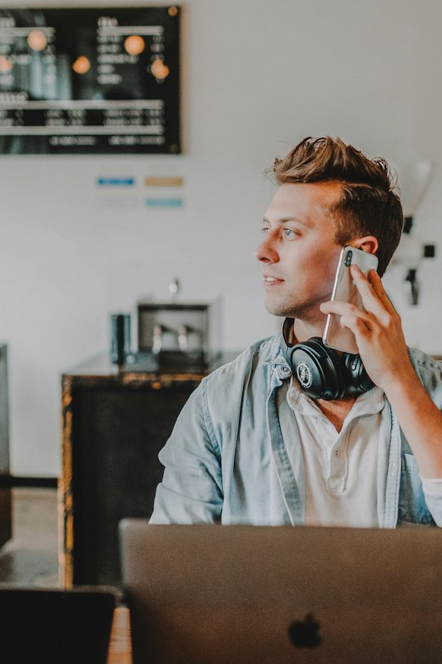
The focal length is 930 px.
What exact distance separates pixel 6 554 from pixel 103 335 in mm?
1133

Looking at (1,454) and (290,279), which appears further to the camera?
(1,454)

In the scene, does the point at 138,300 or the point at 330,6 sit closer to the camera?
the point at 138,300

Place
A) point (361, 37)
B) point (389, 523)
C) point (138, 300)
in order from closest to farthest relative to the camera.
point (389, 523) < point (138, 300) < point (361, 37)

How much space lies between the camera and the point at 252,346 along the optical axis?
5.70ft

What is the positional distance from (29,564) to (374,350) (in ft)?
8.75

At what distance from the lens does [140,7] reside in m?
4.31

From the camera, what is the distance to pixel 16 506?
447 centimetres

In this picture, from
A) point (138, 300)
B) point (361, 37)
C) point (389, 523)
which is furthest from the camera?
point (361, 37)

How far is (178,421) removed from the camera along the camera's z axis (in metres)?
1.66

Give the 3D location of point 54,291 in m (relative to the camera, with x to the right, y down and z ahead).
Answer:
(-0.80, -0.20, 4.55)

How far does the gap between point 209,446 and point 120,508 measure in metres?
1.67

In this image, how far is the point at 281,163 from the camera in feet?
5.70

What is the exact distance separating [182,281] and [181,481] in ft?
9.36

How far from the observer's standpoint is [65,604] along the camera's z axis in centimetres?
96

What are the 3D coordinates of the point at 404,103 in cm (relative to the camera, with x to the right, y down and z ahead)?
(84, -104, 419)

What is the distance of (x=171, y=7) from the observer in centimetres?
428

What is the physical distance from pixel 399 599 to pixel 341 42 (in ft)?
12.0

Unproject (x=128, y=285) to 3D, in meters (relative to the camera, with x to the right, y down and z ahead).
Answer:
(-0.44, -0.22, 4.48)

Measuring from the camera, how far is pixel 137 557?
3.15 ft

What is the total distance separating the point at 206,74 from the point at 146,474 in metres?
2.02

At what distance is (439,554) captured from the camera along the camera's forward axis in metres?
0.92

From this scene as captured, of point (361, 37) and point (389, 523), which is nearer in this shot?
point (389, 523)
